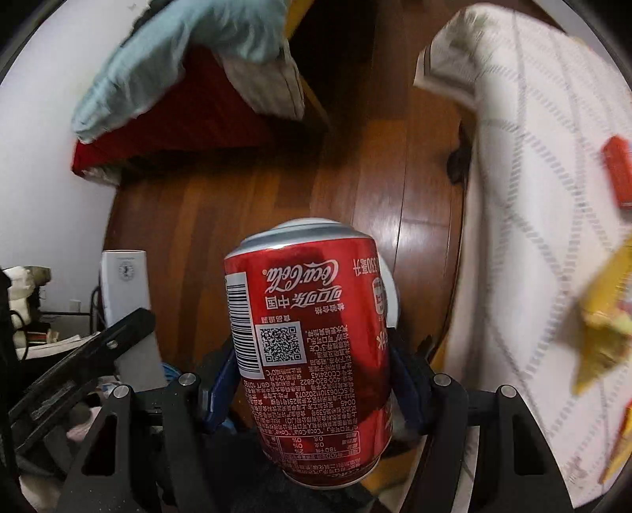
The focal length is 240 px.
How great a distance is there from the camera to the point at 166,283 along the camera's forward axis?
34.32 inches

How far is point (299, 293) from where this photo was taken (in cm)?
7.5

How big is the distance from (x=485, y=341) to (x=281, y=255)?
0.130 m

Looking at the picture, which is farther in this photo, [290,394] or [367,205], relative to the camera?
[367,205]

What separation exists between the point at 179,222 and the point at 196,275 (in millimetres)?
259

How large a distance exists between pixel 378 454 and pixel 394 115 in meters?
0.738

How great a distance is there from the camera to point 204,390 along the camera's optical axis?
6.9 cm

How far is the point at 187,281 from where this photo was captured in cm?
81.3

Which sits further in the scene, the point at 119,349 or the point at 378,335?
the point at 119,349

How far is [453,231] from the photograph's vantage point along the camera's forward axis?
490 millimetres

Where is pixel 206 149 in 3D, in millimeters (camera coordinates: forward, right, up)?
(861, -449, 494)

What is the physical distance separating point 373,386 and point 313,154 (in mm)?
686

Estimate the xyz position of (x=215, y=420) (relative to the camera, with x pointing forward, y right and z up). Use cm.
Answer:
(6.6, -3.3, -5.2)

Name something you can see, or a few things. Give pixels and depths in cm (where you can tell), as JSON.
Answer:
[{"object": "light blue blanket", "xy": [178, 51]}, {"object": "carton", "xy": [125, 284], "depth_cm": 13.0}, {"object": "red cola can", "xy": [312, 339], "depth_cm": 7.5}]

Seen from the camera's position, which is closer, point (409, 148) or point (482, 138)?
point (482, 138)

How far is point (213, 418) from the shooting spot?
6.6 cm

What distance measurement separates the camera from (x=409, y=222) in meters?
0.534

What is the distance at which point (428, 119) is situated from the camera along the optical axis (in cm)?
52.7
